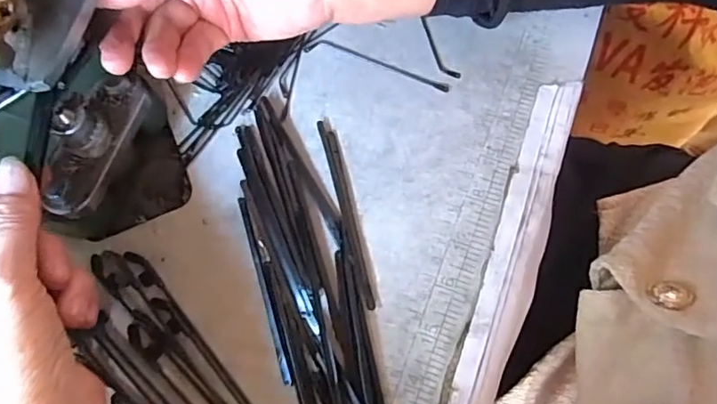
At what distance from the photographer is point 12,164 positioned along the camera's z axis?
0.227 m

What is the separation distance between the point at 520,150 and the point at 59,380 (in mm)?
240

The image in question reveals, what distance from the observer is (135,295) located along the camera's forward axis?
27.8 cm

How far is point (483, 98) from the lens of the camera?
1.017ft

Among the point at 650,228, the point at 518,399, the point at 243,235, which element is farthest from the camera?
the point at 518,399

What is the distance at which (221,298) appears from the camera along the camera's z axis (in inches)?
11.06

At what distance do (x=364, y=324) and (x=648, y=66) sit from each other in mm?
508

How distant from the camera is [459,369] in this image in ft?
0.846

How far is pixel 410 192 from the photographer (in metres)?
0.294

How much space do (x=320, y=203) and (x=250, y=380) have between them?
9.6 centimetres

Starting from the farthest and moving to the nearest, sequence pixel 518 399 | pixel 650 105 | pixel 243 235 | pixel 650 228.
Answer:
pixel 650 105
pixel 518 399
pixel 243 235
pixel 650 228

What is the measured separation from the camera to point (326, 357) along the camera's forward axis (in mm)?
263

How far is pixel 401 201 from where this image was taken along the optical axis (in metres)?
0.293

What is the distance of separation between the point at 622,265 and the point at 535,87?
11.2 cm

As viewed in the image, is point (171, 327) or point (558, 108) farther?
point (558, 108)

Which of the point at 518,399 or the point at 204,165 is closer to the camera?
the point at 204,165

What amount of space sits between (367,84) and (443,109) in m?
0.045

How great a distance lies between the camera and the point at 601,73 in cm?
64.8

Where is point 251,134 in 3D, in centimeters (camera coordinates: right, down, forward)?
(-6.0, -3.8, 30.7)

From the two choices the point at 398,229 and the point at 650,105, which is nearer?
the point at 398,229

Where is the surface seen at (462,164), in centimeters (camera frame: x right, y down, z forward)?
(5.6, -2.0, 29.8)

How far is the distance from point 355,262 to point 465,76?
12.4cm

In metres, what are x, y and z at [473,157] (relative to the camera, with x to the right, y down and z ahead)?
(0.062, -0.024, 0.299)
